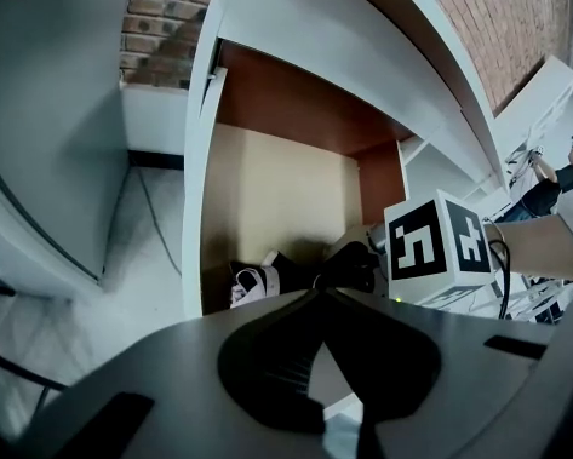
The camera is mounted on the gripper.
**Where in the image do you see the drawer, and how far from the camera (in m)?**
(x=279, y=198), 0.265 meters

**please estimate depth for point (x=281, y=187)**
0.267 meters

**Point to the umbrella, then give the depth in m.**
umbrella not visible

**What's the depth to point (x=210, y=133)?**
0.134 meters

